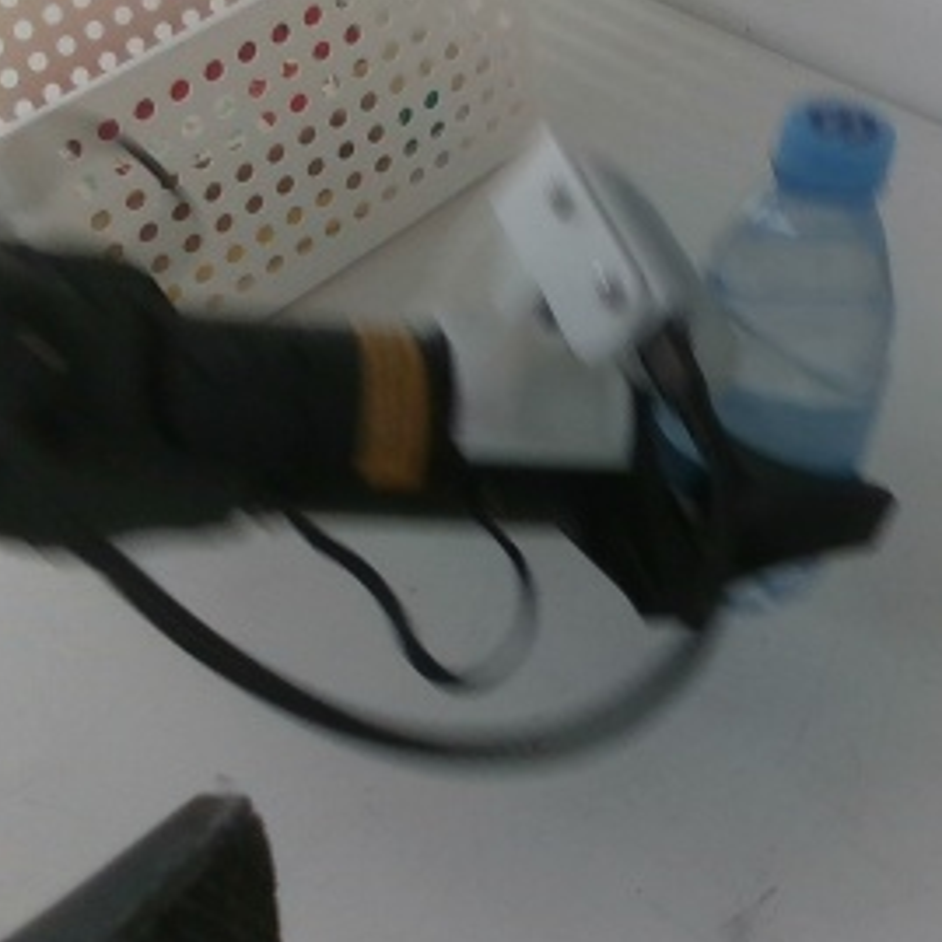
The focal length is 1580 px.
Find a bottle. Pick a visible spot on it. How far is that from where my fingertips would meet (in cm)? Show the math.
Where the fingertips would meet: pixel (761, 912), depth ≈ 11.9 cm
Bottle: pixel (800, 260), depth ≈ 42.2 cm
Ahead = object depth - fingertip depth = 42.2 - 11.9 = 30.3 cm
Right of the fingertips ≈ 2.7 cm
Down from the fingertips ≈ -9.3 cm
Total distance = √(ahead² + right² + down²) = √(30.3² + 2.7² + (-9.3)²) = 31.8 cm
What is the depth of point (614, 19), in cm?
78.6
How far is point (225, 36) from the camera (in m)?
0.56
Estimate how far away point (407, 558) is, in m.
0.58
